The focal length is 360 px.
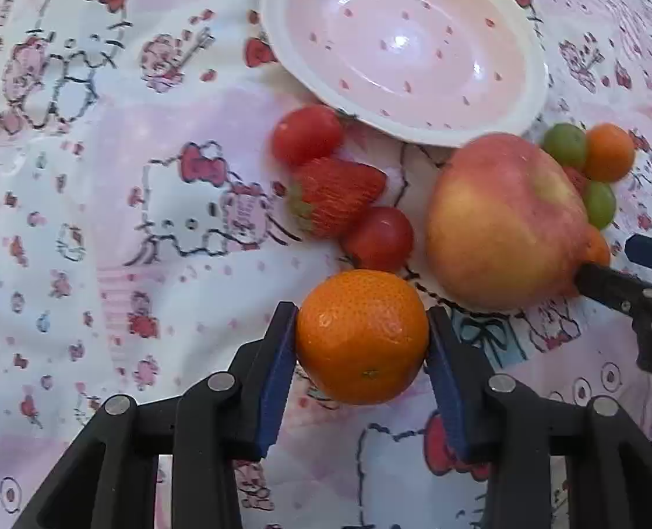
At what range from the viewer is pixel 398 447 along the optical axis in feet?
0.46

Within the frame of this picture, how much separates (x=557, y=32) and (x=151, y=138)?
0.32 m

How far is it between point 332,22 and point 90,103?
163mm

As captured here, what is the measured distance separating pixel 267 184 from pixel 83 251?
0.10m

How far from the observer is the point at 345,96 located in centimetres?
18.3

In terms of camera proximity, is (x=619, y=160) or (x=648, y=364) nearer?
(x=648, y=364)

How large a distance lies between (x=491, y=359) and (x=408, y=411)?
50 millimetres

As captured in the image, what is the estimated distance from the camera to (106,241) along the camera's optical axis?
14.4 cm

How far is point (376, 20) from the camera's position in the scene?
20.4 centimetres

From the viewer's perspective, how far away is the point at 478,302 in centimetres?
14.9

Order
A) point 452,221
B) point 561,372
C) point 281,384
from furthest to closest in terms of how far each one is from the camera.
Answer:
point 561,372
point 452,221
point 281,384

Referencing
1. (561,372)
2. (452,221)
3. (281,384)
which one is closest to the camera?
(281,384)

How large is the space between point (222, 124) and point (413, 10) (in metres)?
0.17

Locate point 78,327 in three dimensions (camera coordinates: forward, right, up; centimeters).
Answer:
(14.2, -11.9, -3.4)

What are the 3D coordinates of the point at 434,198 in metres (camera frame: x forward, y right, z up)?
(0.150, 0.047, 0.028)

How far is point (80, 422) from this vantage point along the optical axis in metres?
0.13

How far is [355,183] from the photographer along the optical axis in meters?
0.15

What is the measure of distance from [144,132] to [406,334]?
148 mm

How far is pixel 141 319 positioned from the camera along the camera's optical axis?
0.480 feet

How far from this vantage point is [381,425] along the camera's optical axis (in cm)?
14.2

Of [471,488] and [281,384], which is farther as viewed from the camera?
[471,488]

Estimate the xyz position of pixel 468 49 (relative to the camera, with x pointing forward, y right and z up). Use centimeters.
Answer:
(21.0, 10.1, 15.3)
